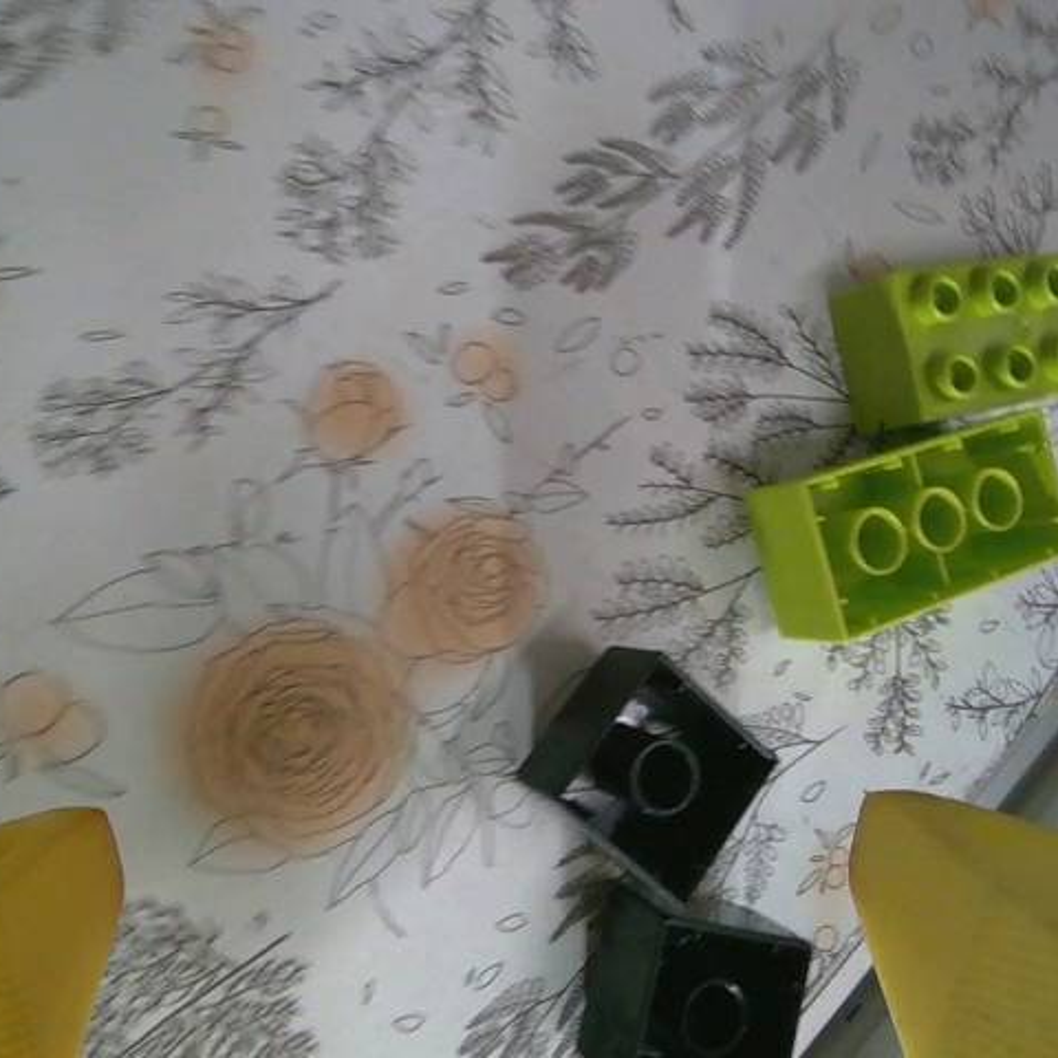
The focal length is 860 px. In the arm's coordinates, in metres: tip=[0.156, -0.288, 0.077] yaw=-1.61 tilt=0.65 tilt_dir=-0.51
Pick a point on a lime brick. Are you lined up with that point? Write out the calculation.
Lime brick: at (962, 340)
Where the gripper would land if it went straight down: (369, 763)
Offset right in the image ≈ 0.120 m
Offset up in the image ≈ 0.081 m
Image right, in the arm's axes = (cos(yaw), sin(yaw)) = (cos(-1.61), sin(-1.61)) = (-0.039, -0.999)
Image up, in the arm's axes = (-sin(yaw), cos(yaw)) = (0.999, -0.039)
Move = offset right × image right + offset up × image up = 0.120 × (-0.039, -0.999) + 0.081 × (0.999, -0.039) = (0.076, -0.123) m
Goal = tip + move = (0.156, -0.288) + (0.076, -0.123) = (0.232, -0.411) m
Length of the move = √(0.076² + (-0.123)²) = 0.145 m
Lined up (within 0.02 m)? 0.145 ≥ 0.02, so no
